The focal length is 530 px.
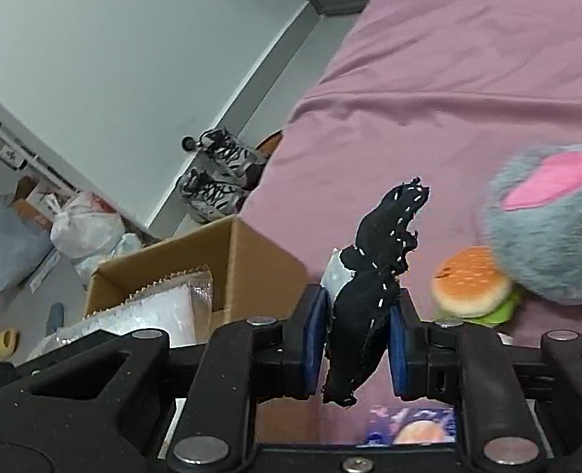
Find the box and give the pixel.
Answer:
(228,263)

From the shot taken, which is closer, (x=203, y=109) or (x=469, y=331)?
(x=469, y=331)

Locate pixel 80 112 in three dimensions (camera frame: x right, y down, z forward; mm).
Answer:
(-516, -283, 1182)

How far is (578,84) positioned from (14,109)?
1.152 metres

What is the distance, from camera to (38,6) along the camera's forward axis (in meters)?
1.049

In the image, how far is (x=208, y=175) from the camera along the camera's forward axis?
1287mm

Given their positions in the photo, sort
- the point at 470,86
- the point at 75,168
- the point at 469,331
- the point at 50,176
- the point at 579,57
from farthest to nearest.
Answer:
the point at 50,176 > the point at 75,168 > the point at 470,86 > the point at 579,57 > the point at 469,331

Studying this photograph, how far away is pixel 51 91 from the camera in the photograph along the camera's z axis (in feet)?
3.693

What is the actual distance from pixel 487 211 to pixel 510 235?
0.022 metres

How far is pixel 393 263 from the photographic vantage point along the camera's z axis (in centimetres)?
12.6

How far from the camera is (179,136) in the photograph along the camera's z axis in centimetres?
137.3

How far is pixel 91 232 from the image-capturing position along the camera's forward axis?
1.274 meters

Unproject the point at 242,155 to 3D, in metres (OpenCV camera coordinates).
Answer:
(-0.117, -0.190, 1.246)

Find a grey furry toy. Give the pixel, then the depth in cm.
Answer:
[576,220], 20.3 cm

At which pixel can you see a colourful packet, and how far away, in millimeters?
(411, 431), 247 millimeters

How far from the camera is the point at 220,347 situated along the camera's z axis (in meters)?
0.091

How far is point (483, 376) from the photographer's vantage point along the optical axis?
0.255 feet

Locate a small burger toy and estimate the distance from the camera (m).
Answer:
[473,290], 0.259 m

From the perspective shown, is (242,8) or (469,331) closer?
(469,331)

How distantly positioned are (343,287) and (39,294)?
181.5 cm

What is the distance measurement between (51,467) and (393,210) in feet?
0.333
